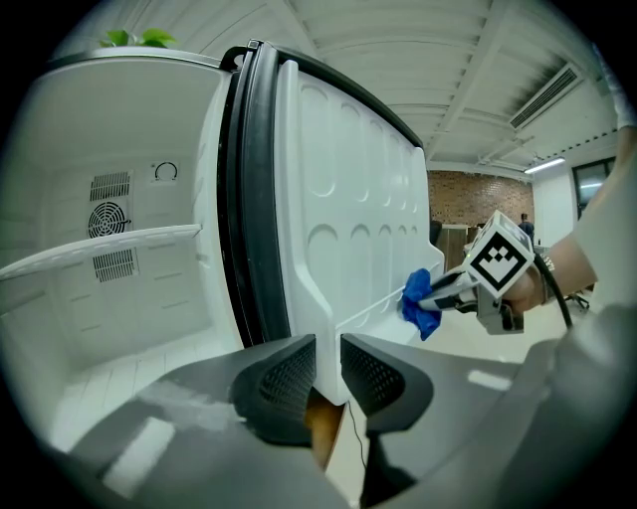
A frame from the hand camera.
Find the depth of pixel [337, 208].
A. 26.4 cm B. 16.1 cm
B. 16.1 cm
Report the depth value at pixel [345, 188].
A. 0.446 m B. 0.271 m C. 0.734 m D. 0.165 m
D. 0.165 m
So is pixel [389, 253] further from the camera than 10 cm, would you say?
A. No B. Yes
B. Yes
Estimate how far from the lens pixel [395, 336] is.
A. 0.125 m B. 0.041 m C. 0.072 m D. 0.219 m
D. 0.219 m
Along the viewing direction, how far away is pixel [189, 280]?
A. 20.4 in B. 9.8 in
B. 9.8 in
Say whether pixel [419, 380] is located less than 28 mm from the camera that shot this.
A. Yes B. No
B. No
